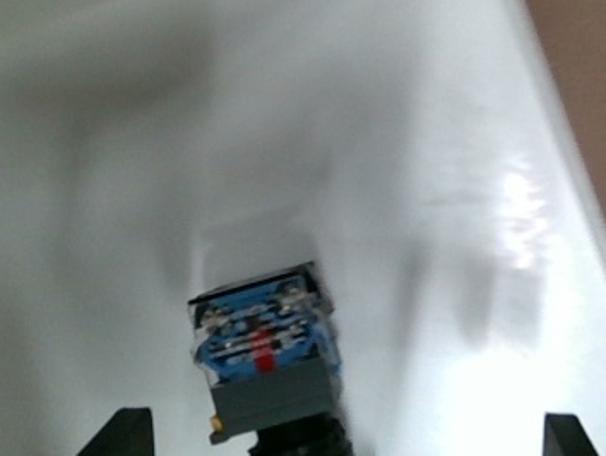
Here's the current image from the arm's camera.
What depth does the camera see the point at (261,455) at?
18.7 cm

Range to the point at (17,432)?
22.0 cm

Let me check the distance from the point at (115,83) to the point at (261,455).
11.7 cm

How far from the camera would you say the point at (96,88) is?
20.9 cm

Tell me the distance from the viewpoint to the point at (165,371).
21.6 cm

